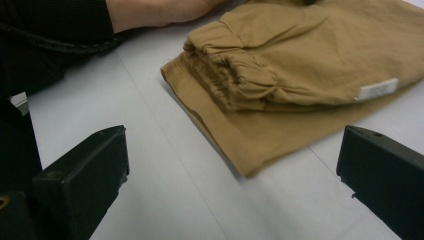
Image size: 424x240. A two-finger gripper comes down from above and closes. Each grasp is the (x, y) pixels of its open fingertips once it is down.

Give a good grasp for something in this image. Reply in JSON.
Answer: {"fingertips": [[364, 77], [384, 110]]}

